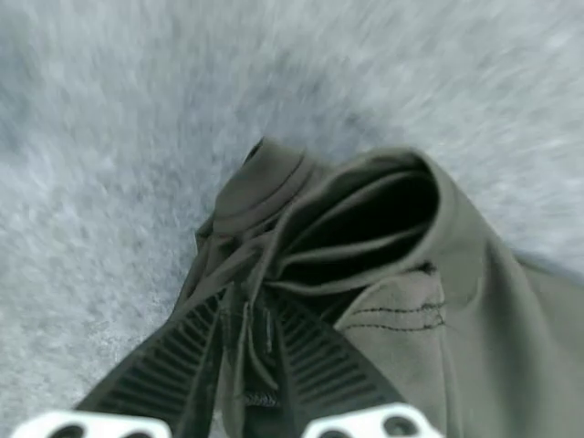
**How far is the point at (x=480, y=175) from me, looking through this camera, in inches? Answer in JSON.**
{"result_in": 9}

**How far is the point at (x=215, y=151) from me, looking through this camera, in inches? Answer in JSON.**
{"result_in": 9}

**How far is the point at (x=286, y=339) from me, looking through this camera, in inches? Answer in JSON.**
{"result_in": 4}

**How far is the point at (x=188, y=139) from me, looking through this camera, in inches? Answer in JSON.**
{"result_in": 9}

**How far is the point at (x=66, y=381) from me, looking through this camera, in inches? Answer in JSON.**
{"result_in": 9}

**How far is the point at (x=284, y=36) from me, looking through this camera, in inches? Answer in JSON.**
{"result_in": 9}

